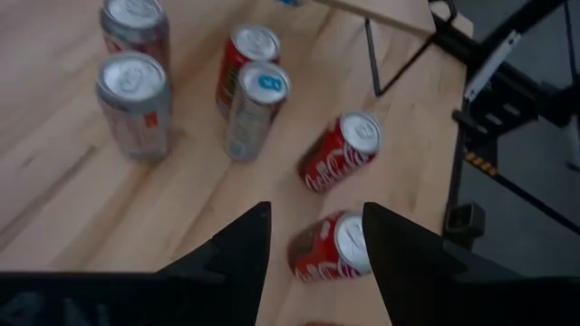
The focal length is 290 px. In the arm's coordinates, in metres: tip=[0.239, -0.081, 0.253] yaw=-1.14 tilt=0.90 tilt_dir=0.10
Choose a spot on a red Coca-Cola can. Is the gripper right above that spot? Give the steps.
Red Coca-Cola can: pixel (345, 148)
Spot straight below the gripper: (213, 285)
Error right in the image: about 0.105 m
Error up in the image: about 0.129 m
Image right, in the arm's axes = (cos(yaw), sin(yaw)) = (cos(-1.14), sin(-1.14)) = (0.418, -0.909)
Image up, in the arm's axes = (-sin(yaw), cos(yaw)) = (0.909, 0.418)
Move = error right * image right + error up * image up = 0.105 * (0.418, -0.909) + 0.129 * (0.909, 0.418) = (0.161, -0.042) m
Goal = tip + move = (0.239, -0.081) + (0.161, -0.042) = (0.400, -0.123) m
Length of the move = sqrt(0.161^2 + (-0.042)^2) = 0.166 m
Lined up (within 0.02 m)? 0.166 >= 0.02, so no
